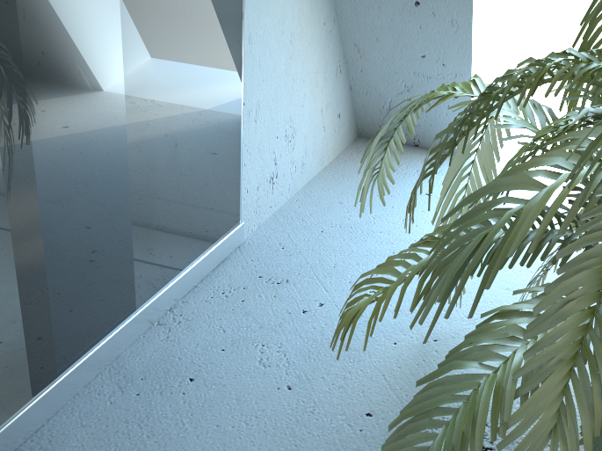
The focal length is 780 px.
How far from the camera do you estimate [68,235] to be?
1.33 metres

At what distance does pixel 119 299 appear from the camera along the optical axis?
4.99ft

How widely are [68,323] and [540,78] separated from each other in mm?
883

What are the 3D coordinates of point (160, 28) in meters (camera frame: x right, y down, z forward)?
(-0.26, -0.36, 1.48)

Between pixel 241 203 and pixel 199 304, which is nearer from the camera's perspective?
pixel 199 304

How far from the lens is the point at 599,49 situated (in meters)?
1.04

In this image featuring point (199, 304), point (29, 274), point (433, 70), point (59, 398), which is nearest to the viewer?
point (29, 274)

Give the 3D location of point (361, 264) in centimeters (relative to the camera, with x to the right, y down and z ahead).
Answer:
(15, 10, 196)

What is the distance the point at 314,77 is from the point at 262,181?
41 centimetres

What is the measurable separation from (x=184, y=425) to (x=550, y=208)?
2.53ft

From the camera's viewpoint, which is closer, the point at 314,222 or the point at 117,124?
the point at 117,124

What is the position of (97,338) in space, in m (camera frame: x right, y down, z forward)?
(-0.38, 0.21, 1.48)

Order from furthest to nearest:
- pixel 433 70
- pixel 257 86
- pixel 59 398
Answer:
pixel 433 70, pixel 257 86, pixel 59 398

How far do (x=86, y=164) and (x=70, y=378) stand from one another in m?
0.38

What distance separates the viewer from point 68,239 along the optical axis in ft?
4.38

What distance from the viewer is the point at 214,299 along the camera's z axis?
5.80 ft

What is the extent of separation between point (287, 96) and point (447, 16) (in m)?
0.53

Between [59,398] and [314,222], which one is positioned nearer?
[59,398]

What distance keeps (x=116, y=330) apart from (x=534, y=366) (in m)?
0.93

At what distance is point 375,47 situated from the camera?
2.45 metres

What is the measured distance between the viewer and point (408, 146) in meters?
2.83

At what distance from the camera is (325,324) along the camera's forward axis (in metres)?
1.69

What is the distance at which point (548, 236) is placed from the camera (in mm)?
1049
